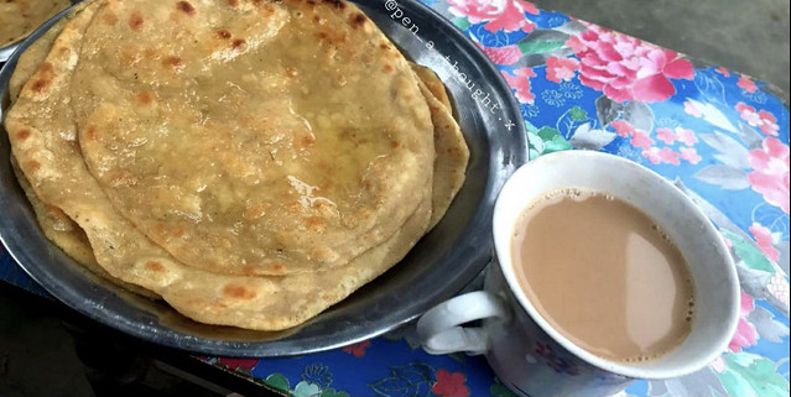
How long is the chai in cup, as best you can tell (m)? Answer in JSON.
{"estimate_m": 0.074}
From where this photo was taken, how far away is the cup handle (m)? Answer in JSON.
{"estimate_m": 0.369}
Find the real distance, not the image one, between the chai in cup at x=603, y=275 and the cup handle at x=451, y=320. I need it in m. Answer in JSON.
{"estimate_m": 0.060}
